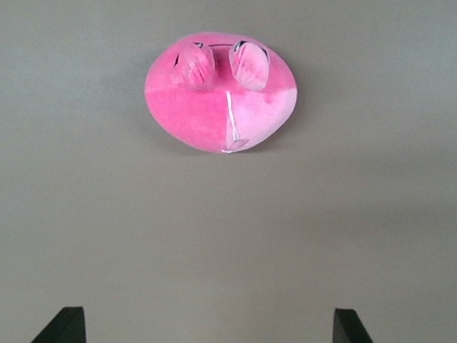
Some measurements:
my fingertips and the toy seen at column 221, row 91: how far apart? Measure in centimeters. 34.4
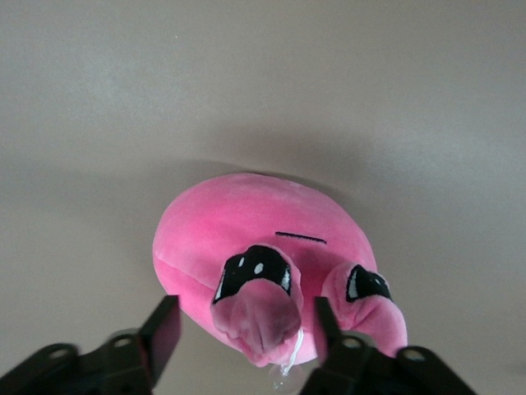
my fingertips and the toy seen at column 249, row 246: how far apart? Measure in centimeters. 4.2
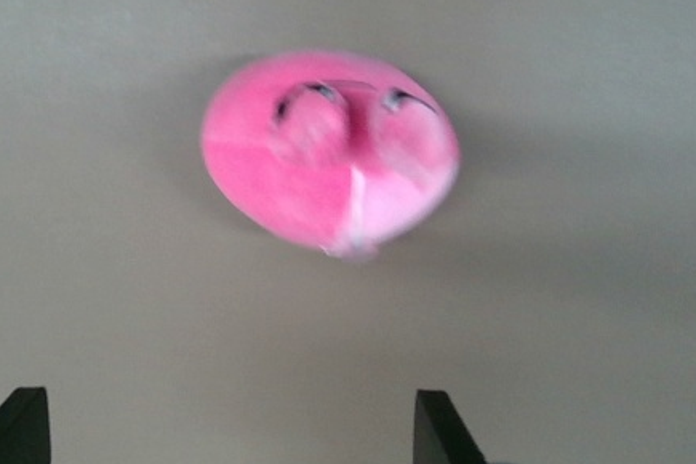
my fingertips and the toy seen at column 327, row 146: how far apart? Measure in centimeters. 23.8
